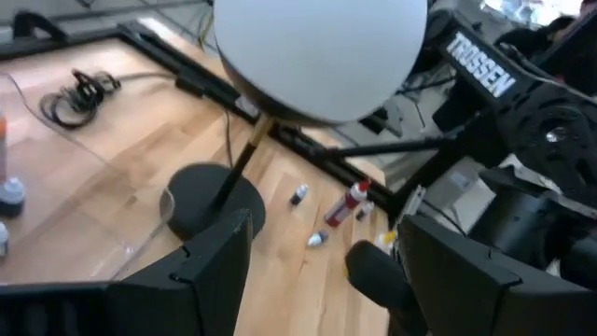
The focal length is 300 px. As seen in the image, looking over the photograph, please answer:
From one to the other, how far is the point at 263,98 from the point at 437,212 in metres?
0.73

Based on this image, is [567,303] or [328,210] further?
[328,210]

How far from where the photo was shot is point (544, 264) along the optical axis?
207 mm

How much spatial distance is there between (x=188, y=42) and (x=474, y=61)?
708 mm

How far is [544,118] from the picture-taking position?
213mm

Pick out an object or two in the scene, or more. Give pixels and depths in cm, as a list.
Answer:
- loose bottles (347, 204): 55.6 cm

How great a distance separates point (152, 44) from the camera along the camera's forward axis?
26.24 inches

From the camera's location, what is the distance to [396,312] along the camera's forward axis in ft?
0.75

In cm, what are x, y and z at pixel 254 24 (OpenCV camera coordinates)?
(-3.9, -12.3, 25.3)

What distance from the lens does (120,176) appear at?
0.42 metres

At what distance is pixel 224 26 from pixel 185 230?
0.25 metres

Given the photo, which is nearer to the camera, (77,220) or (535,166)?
(535,166)

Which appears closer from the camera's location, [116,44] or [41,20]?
[41,20]

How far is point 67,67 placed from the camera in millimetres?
500

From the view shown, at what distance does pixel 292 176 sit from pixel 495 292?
1.885 ft

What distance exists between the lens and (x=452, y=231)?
87mm

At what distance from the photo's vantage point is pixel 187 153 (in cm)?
51.7

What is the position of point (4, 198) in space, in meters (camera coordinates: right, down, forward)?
(-0.286, 0.026, 0.288)
